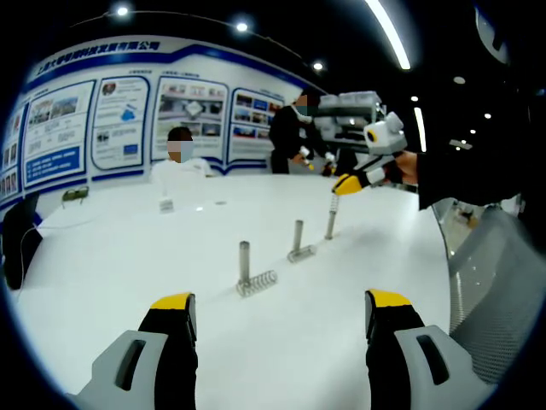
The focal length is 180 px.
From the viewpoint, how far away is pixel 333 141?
2546 mm

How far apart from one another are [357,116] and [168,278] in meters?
3.101

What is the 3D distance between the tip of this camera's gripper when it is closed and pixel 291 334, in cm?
6.7

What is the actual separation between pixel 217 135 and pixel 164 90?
94.1cm

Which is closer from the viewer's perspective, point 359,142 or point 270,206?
point 270,206

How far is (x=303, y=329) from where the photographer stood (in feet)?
0.487

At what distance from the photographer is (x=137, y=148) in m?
1.478

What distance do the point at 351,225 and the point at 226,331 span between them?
1.295ft

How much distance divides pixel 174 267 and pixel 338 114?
3.208 meters

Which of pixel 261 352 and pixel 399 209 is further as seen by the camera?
pixel 399 209

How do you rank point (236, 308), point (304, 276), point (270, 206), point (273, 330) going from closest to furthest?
point (273, 330) → point (236, 308) → point (304, 276) → point (270, 206)

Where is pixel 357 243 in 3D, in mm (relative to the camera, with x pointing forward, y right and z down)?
(341, 164, 68)

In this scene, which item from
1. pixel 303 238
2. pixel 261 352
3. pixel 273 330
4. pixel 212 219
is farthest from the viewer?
pixel 212 219

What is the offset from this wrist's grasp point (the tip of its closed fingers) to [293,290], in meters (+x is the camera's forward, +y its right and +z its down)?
(0.090, 0.017, 0.041)

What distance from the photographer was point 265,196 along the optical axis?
0.660 metres

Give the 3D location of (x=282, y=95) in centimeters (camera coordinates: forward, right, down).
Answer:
(255.8, 9.7, -188.5)

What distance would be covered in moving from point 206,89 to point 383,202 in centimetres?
226.8

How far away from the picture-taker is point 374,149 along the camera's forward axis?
315mm

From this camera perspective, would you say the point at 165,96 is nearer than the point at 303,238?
No

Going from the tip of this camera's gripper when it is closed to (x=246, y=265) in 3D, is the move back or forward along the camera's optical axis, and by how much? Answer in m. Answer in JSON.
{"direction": "forward", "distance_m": 0.083}

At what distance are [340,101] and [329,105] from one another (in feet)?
0.724

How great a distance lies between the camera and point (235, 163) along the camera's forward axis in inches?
96.10

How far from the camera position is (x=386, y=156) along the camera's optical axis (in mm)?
282

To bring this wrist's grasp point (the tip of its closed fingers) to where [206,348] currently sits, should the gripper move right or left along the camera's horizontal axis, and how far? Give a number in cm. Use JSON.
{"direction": "left", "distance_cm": 6.5}

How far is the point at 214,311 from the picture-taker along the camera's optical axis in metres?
0.161

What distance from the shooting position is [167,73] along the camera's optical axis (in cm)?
136.6

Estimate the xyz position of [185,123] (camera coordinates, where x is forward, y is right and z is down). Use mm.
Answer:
(1779, -1088, -1025)
